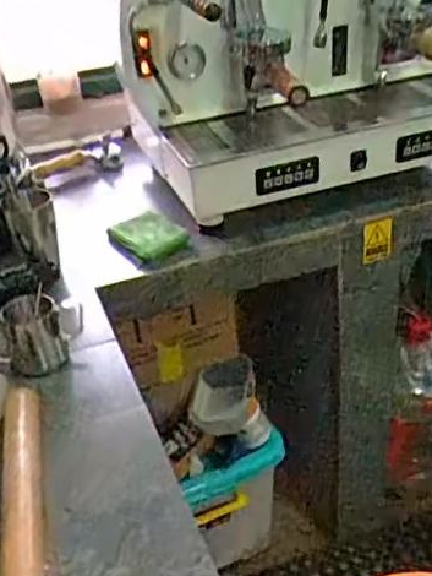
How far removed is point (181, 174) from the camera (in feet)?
4.176

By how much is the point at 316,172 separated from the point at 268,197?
9.9cm

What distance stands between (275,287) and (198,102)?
0.384m

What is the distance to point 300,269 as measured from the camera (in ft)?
4.609

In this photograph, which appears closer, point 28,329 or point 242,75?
point 28,329

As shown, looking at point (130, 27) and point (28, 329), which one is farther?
point (130, 27)

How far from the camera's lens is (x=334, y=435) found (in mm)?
1862

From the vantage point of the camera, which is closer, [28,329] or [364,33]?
[28,329]

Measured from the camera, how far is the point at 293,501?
189.4cm

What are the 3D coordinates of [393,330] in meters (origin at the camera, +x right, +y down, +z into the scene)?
(0.422, 0.100, 1.696)

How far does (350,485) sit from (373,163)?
3.205 feet

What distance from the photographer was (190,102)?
134.5cm

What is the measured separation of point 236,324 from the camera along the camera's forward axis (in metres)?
1.484

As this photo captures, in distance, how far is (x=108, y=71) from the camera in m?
1.692

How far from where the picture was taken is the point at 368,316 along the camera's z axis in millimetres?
1628

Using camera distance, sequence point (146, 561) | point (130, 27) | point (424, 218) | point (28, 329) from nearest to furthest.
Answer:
point (146, 561)
point (28, 329)
point (130, 27)
point (424, 218)

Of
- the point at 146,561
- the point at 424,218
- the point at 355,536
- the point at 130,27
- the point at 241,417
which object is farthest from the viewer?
the point at 355,536

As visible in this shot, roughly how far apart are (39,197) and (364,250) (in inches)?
24.55

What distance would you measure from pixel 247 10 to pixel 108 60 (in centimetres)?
58.2

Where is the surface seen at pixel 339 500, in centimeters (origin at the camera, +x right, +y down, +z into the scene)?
(33.6, 57.8, 194.1)

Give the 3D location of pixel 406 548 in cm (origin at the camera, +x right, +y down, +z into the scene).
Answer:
(54.2, 73.8, 201.4)

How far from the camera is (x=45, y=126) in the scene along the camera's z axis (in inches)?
69.00

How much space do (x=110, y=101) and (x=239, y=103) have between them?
0.489m
